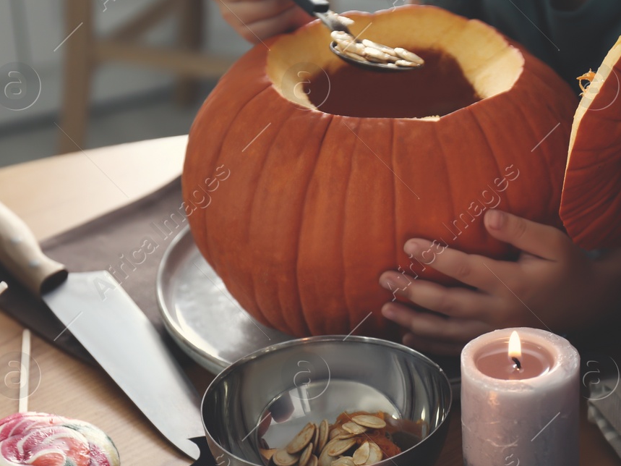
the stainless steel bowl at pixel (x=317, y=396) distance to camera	93 cm
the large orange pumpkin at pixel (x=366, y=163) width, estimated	26 cm
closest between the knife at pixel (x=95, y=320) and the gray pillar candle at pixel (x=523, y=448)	the gray pillar candle
